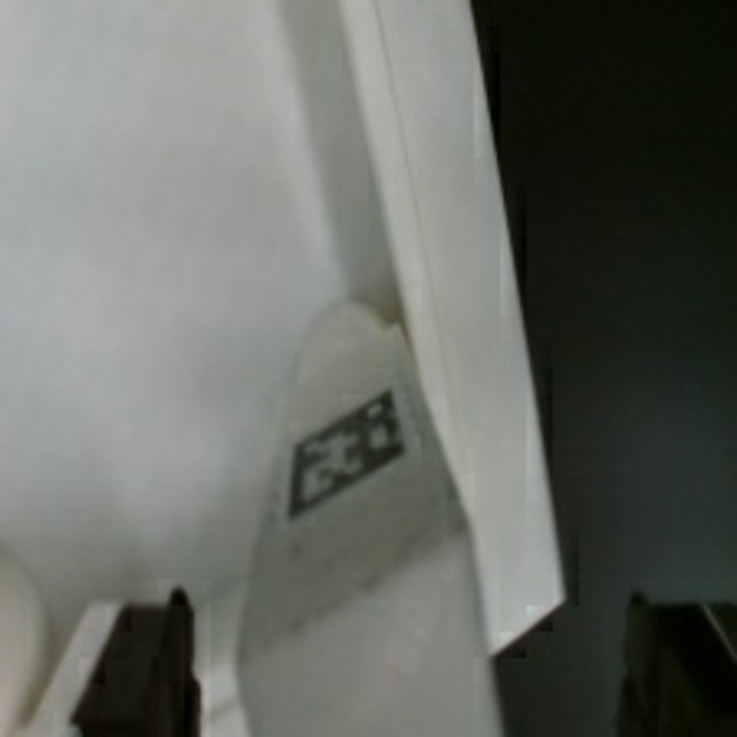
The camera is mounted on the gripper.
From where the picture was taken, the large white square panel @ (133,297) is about fifteen centimetres away.
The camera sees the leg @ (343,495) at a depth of eight centimetres.
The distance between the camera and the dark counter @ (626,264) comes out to sixteen centimetres.
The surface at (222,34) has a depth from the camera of fourteen centimetres.
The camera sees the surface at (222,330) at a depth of fifteen centimetres.
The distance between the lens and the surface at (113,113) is fourteen centimetres.
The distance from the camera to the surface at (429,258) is thirteen centimetres.
